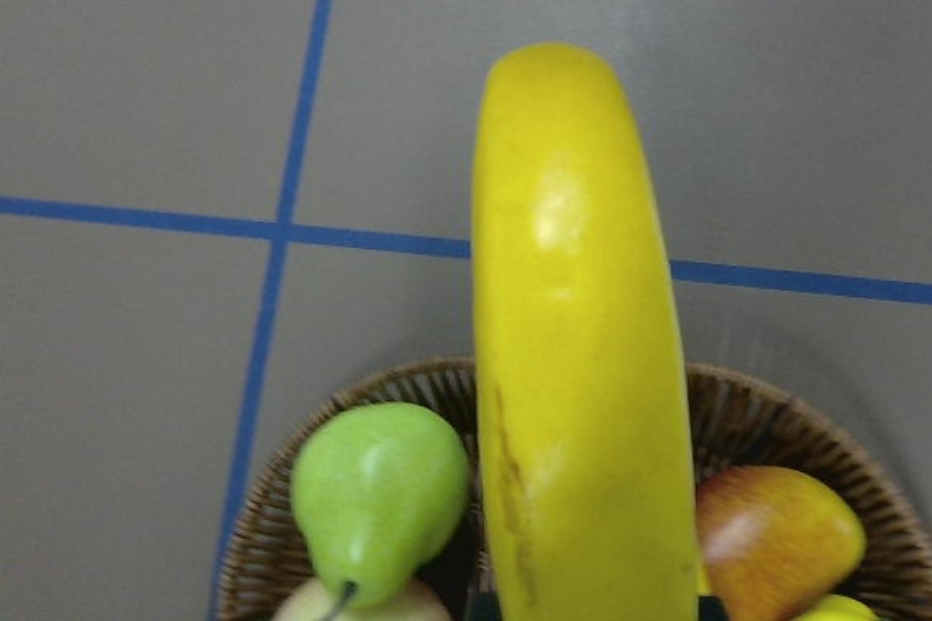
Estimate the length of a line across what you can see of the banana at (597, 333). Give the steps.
True span ≈ 3.7 cm
Edges: (476, 346), (678, 326)
Apparent span = √((678 - 476)² + (346 - 326)²) = 203 px
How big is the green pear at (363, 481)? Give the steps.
True span ≈ 7.5 cm
Edges: (315, 433), (437, 554)
Apparent span = √((437 - 315)² + (554 - 433)²) = 172 px
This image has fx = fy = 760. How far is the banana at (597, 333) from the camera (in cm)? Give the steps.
Depth = focal length × true span / apparent span = 760 × 3.7 / 203 = 13.9 cm
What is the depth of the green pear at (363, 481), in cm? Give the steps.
Depth = focal length × true span / apparent span = 760 × 7.5 / 172 = 33.1 cm
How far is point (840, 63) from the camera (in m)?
0.41
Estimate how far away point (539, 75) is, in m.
0.16
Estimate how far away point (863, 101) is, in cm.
40.0
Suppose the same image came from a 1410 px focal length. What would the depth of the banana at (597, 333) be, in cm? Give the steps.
Depth = focal length × true span / apparent span = 1410 × 3.7 / 203 = 25.7 cm
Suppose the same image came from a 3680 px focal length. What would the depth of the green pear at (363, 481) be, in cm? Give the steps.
Depth = focal length × true span / apparent span = 3680 × 7.5 / 172 = 160.5 cm
